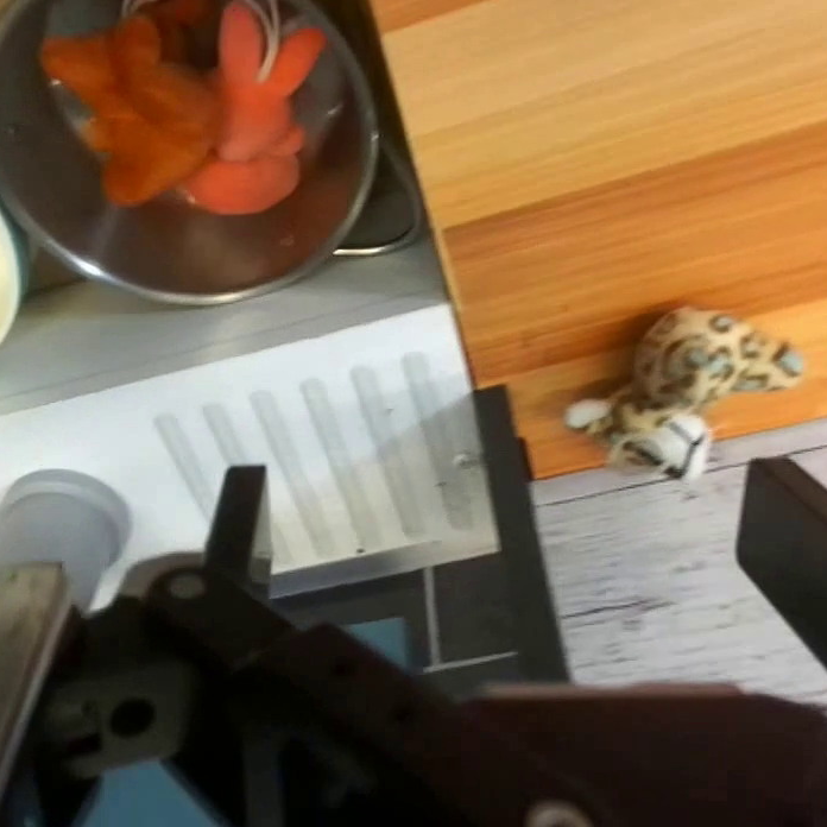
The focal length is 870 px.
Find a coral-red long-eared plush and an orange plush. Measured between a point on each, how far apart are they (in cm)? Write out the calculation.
Coral-red long-eared plush: pixel (258, 119), depth ≈ 30.9 cm
Orange plush: pixel (140, 126), depth ≈ 29.3 cm
Gap in the image plane ≈ 3.8 cm
Depth gap = 30.9 - 29.3 = 1.6 cm
Distance = sqrt(gap in the image plane^2 + depth gap^2) = sqrt(3.8^2 + 1.6^2) = 4.1 cm
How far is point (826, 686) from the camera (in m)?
0.23
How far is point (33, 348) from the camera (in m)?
0.35
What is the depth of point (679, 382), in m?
0.25
